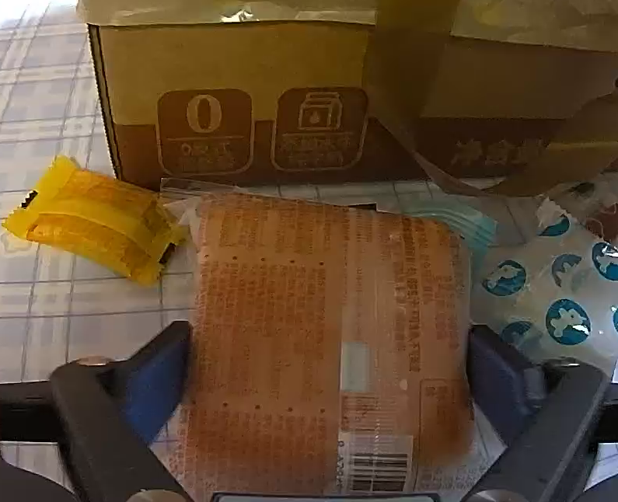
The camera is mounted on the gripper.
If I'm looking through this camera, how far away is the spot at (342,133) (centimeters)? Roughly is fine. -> 22 centimeters
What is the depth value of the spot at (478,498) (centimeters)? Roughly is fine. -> 6 centimeters
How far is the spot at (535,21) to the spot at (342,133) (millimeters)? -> 86 millimeters
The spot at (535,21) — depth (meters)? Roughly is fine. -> 0.19 meters
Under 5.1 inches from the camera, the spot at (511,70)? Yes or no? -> No
